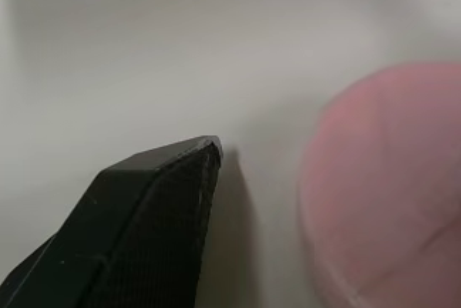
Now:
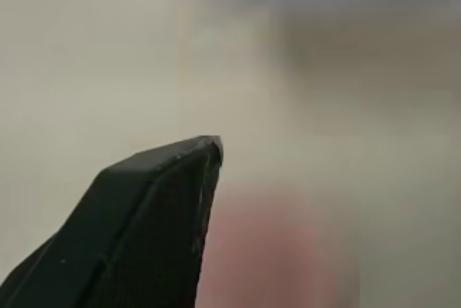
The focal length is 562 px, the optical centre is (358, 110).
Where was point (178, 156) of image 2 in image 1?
on the gripper
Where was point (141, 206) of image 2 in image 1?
on the gripper
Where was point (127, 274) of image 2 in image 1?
on the gripper
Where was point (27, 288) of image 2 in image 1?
on the gripper
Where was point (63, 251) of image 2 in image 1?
on the gripper
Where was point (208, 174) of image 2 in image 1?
on the gripper
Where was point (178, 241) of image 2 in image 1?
on the gripper
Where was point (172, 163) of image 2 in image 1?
on the gripper
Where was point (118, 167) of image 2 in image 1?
on the gripper
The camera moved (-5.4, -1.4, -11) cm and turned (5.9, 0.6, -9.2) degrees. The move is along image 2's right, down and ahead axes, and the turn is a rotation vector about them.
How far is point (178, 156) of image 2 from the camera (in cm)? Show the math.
Match in image 1: it moves with the camera, so can't triangulate
Estimated depth: about 8.4 cm
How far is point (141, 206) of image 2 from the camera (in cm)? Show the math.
Match in image 1: it moves with the camera, so can't triangulate
Estimated depth: about 6.8 cm
